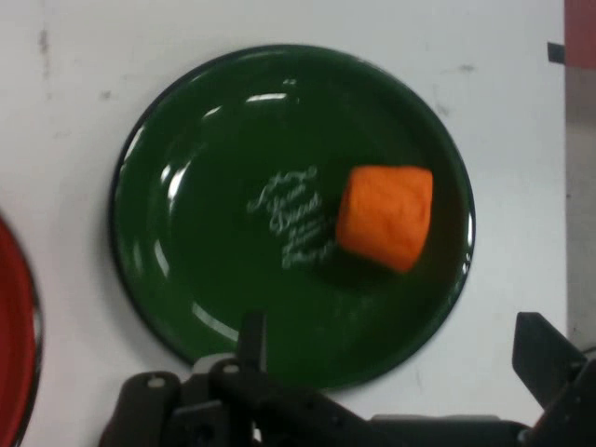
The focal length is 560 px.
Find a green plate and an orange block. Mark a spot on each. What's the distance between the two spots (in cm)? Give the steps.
Green plate: pixel (238, 158), depth ≈ 38.0 cm
Orange block: pixel (384, 221), depth ≈ 33.9 cm
Difference in the image plane ≈ 10.1 cm
Depth difference = 38.0 − 33.9 = 4.1 cm
Total distance = √(difference in the image plane² + depth difference²) = √(10.1² + 4.1²) = 10.9 cm
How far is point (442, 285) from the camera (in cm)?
36.9
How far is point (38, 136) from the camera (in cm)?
36.9
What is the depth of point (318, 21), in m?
0.425
